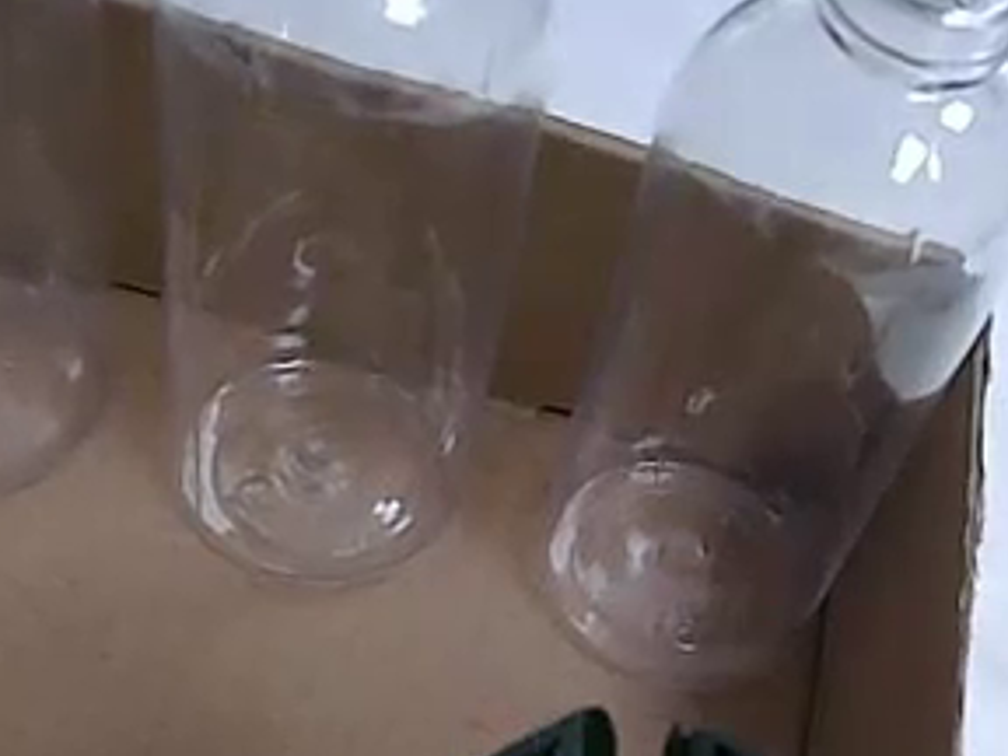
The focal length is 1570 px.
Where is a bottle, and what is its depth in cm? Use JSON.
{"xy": [838, 176], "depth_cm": 16.3}
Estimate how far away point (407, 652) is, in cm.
23.1
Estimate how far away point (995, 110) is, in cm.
16.2
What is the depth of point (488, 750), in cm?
22.5
